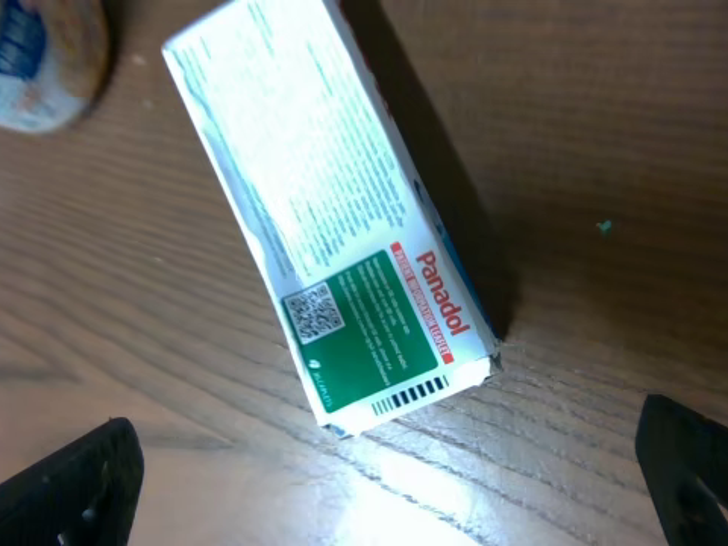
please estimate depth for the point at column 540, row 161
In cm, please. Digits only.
13.5
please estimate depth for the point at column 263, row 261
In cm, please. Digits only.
13.6
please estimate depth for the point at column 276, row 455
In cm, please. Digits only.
16.6
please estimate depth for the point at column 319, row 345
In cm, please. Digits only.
13.2
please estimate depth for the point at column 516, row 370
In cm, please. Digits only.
13.8
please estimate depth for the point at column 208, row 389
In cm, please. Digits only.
17.5
